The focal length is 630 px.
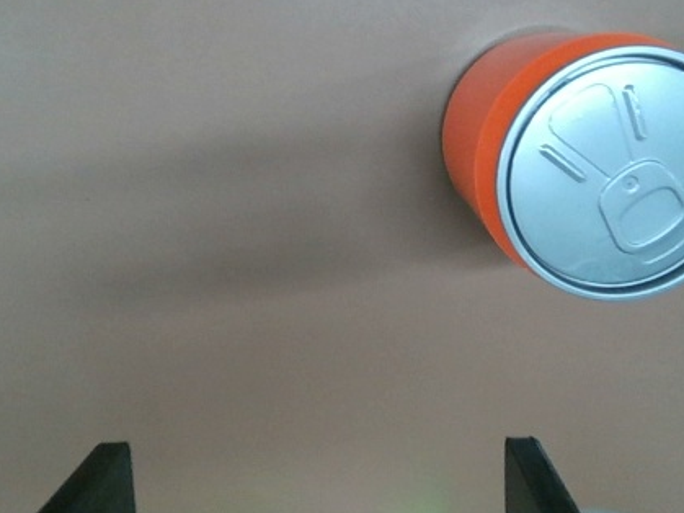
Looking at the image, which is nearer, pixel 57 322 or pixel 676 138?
pixel 676 138

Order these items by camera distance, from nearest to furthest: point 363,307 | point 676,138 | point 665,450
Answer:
point 676,138, point 363,307, point 665,450

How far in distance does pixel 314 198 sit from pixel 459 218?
0.467 ft

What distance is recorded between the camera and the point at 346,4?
0.548 meters

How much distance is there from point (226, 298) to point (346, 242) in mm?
136

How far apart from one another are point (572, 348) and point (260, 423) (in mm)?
340

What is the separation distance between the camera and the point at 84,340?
0.666 metres

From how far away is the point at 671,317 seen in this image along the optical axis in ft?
2.104

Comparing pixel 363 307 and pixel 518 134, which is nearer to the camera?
pixel 518 134

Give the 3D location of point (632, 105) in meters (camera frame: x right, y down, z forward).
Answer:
(0.178, -0.092, 0.375)

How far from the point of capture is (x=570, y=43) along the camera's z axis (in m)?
0.394

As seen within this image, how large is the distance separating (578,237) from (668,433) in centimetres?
40.4

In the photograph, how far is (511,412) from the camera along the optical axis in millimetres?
683

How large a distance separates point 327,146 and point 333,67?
7.3 centimetres

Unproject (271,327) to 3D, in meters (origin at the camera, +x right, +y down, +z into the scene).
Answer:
(-0.071, 0.072, 0.656)

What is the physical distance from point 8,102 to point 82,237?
0.467 ft

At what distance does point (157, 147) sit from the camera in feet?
1.956

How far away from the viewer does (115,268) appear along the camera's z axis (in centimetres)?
63.8

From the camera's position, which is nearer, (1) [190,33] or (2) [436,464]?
(1) [190,33]

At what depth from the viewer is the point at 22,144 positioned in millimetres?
598

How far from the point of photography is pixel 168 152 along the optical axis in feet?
1.961

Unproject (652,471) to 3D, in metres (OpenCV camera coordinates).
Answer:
(0.346, 0.239, 0.704)

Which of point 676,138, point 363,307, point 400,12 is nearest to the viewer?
point 676,138
